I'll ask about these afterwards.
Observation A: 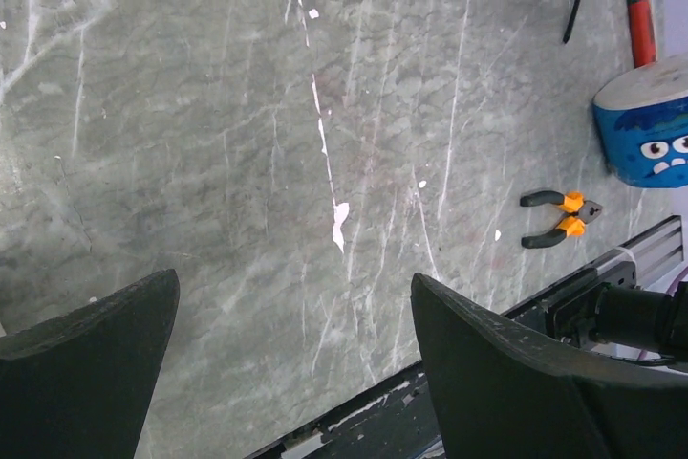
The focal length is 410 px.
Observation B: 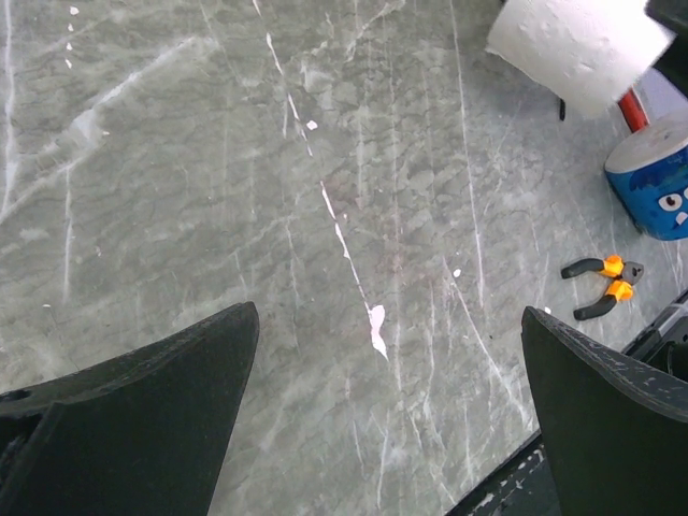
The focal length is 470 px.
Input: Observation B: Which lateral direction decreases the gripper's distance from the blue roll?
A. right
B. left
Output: A
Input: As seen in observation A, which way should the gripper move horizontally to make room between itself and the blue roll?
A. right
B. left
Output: B
